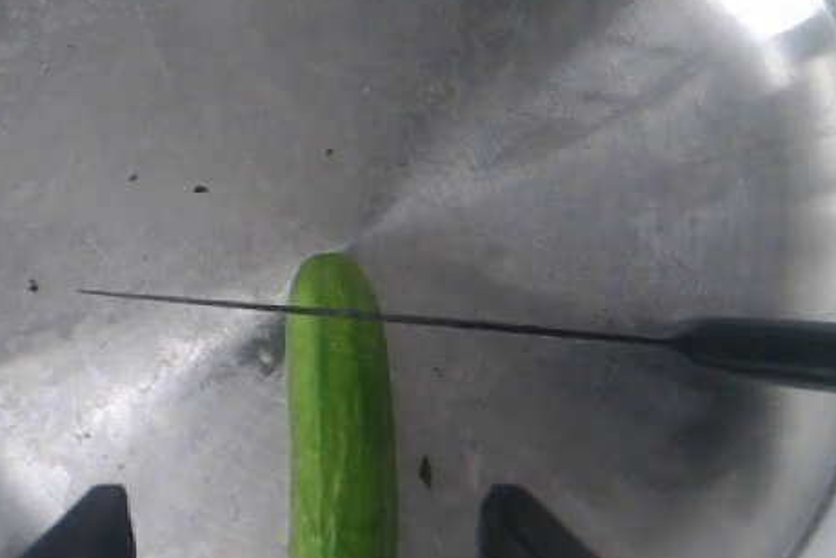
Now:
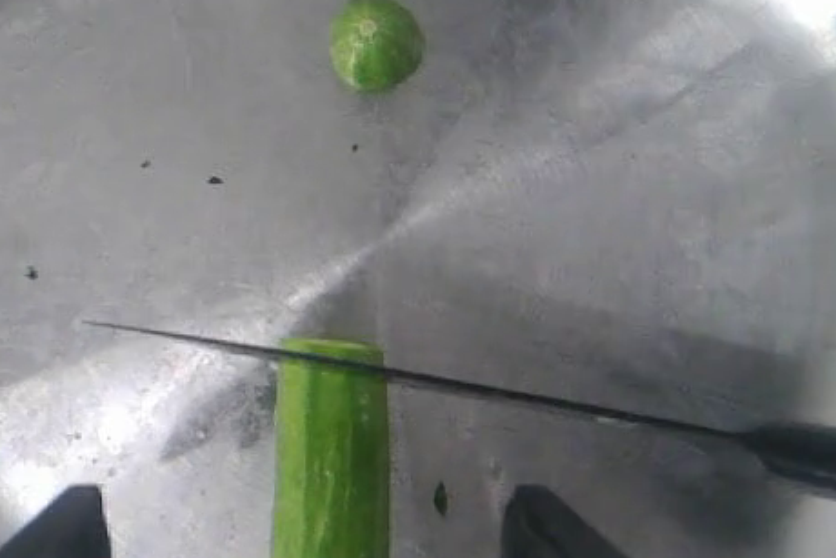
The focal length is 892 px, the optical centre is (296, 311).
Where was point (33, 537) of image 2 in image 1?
on the gripper
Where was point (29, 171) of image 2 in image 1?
[25, 191]
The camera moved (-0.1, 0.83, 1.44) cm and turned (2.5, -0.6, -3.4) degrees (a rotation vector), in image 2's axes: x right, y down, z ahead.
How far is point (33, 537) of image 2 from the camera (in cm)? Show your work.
Same point in image 1: it moves with the camera, so can't triangulate
Depth by eye ≈ 10.0 cm
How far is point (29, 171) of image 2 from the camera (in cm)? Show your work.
Same point in image 1: (25, 191)
Lens distortion: small
Without the rotation = (25, 191) rotated by (-2.5, 0.6, 3.4) degrees = (43, 215)
Shift in y = 215 − 171 = 44 px
Pixels from centre = 215 − 311 = -96 px
Depth = (focal length × move down − pixels from centre × move ahead) ÷ shift = (892 × 0.83 − (-96) × 1.44) ÷ 44 = (740.36 − (-138.24)) ÷ 44 = 878.6 ÷ 44 = 20.0 cm
